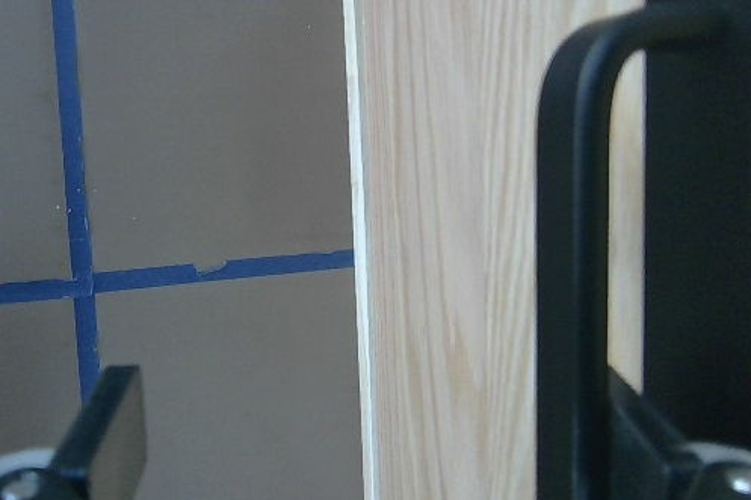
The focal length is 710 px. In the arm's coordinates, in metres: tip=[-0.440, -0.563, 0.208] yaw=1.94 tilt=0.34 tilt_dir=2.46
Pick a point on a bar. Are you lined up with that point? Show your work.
Bar: at (579, 308)
Where the gripper would land: (216, 277)
Gap right in the picture ~ 0.027 m
Gap up in the picture ~ 0.023 m, after correcting for the viewing angle (in raw pixels, the point is below the landing spot)
Picture right, in the arm's axes = (cos(yaw), sin(yaw)) = (cos(1.94), sin(1.94)) = (-0.361, 0.933)
Picture up, in the arm's axes = (-sin(yaw), cos(yaw)) = (-0.933, -0.361)
Move = gap right * picture right + gap up * picture up = 0.027 * (-0.361, 0.933) + 0.023 * (-0.933, -0.361) = (-0.031, 0.017) m
New position = tip + move = (-0.440, -0.563) + (-0.031, 0.017) = (-0.471, -0.546) m
Length of the move = sqrt((-0.031)**2 + 0.017**2) = 0.035 m
Lined up (within 0.02 m)? 0.035 >= 0.02, so no
